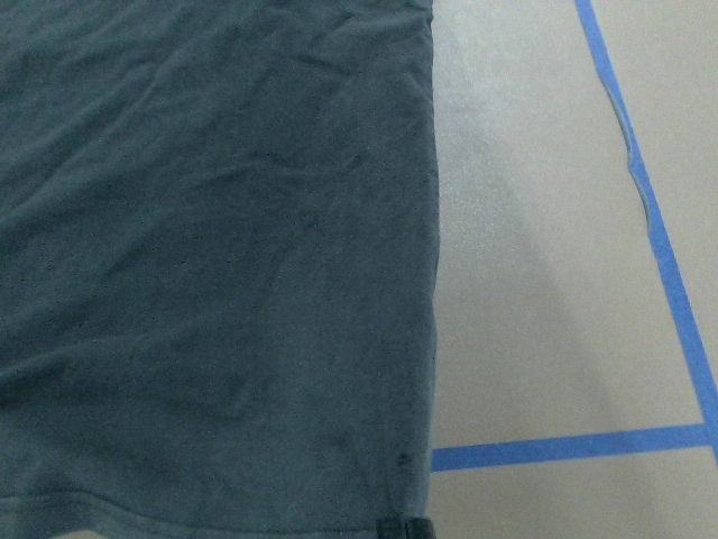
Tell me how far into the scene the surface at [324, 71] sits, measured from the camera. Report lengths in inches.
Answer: about 12.8 inches
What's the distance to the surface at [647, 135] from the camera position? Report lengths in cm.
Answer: about 29.4 centimeters
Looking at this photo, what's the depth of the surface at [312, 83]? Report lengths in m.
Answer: about 0.324 meters
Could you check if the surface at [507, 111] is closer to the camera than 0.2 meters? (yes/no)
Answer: no
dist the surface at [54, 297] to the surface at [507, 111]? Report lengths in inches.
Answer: about 10.9 inches
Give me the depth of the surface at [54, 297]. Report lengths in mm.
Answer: about 282 millimeters
